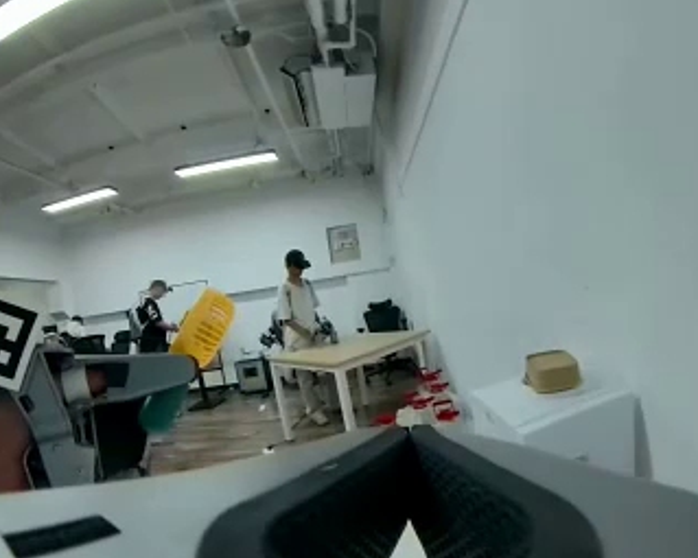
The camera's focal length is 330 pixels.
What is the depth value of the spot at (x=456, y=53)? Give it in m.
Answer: The camera is 1.201 meters from the spot at (x=456, y=53).
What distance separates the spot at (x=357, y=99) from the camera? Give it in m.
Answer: Around 2.747 meters.
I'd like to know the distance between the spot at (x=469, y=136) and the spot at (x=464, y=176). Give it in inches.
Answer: I'd say 7.7 inches.
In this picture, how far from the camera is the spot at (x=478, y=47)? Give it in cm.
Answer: The depth is 98.6 centimeters.
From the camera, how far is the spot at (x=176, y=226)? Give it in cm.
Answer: About 511.5 centimeters from the camera.
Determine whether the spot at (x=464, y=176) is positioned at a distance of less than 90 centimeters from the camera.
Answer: No.
